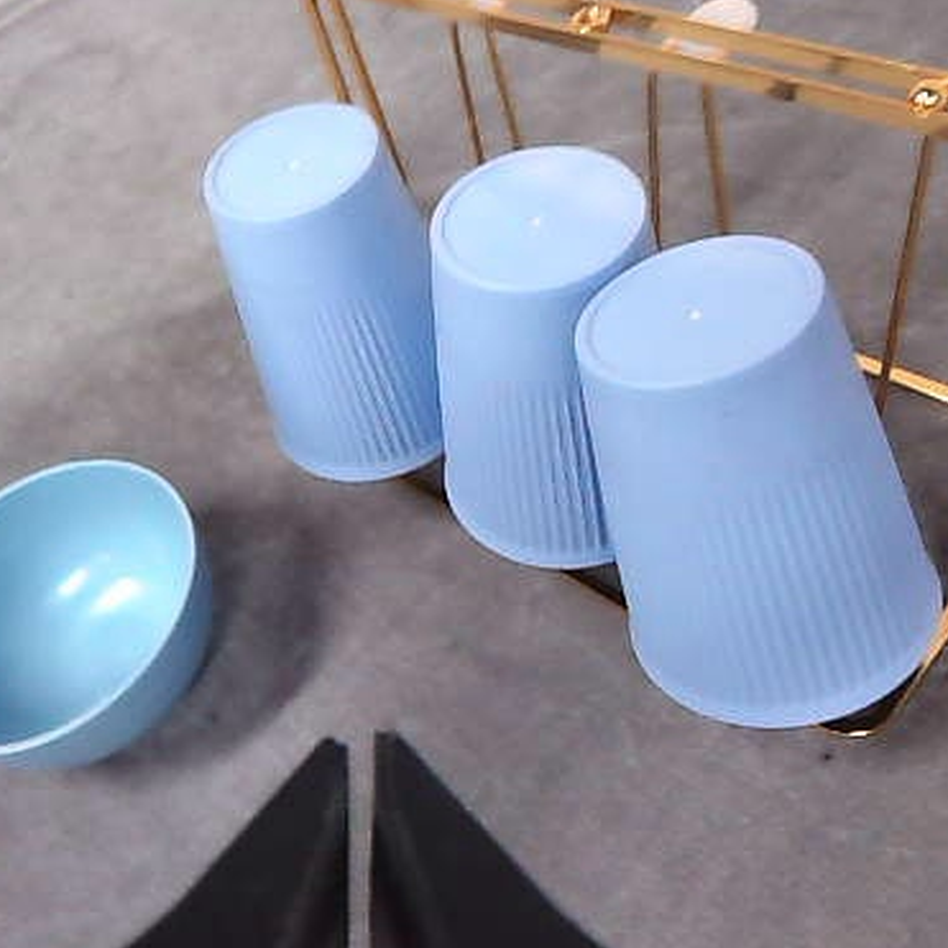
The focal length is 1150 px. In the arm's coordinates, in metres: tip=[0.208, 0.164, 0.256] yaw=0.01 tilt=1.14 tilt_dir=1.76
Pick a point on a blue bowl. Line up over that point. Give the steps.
Blue bowl: at (49, 614)
Spot straight below the gripper: below the image
Error right in the image ≈ -0.202 m
Error up in the image ≈ 0.208 m
Image right, in the arm's axes = (cos(yaw), sin(yaw)) = (cos(0.01), sin(0.01)) = (1.000, 0.010)
Image up, in the arm's axes = (-sin(yaw), cos(yaw)) = (-0.010, 1.000)
Move = error right · image right + error up · image up = -0.202 · (1.000, 0.010) + 0.208 · (-0.010, 1.000) = (-0.204, 0.206) m
New position = tip + move = (0.208, 0.164) + (-0.204, 0.206) = (0.004, 0.370) m
Distance to move = √((-0.204)² + 0.206²) = 0.290 m
Already lined up (within 0.02 m)? 0.290 ≥ 0.02, so no
